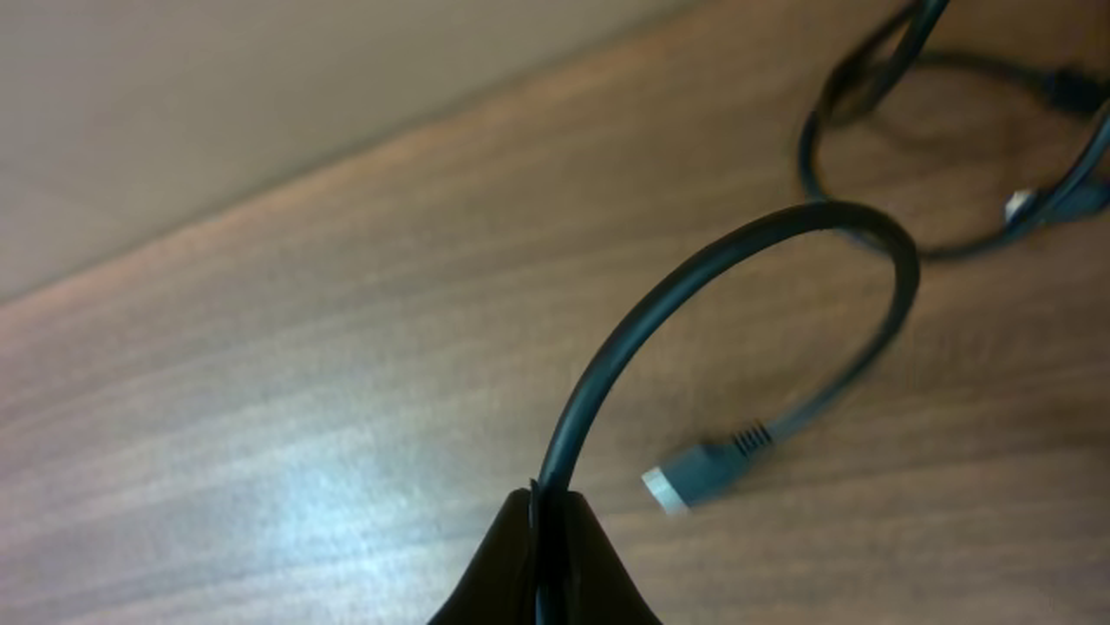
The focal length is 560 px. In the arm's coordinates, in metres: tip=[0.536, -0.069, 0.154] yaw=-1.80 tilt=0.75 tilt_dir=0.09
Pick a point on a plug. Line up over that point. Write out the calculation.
Plug: at (696, 476)
Where the gripper would land: (655, 490)
Offset right in the image ≈ 0.017 m
Offset up in the image ≈ 0.005 m
Image right, in the arm's axes = (cos(yaw), sin(yaw)) = (cos(-1.80), sin(-1.80)) = (-0.227, -0.974)
Image up, in the arm's axes = (-sin(yaw), cos(yaw)) = (0.974, -0.227)
Move = offset right × image right + offset up × image up = 0.017 × (-0.227, -0.974) + 0.005 × (0.974, -0.227) = (0.001, -0.018) m
Target = tip + move = (0.536, -0.069) + (0.001, -0.018) = (0.537, -0.087) m
Distance to move = √(0.001² + (-0.018)²) = 0.018 m
Lined up before moving (within 0.02 m)? 0.018 < 0.02, so yes
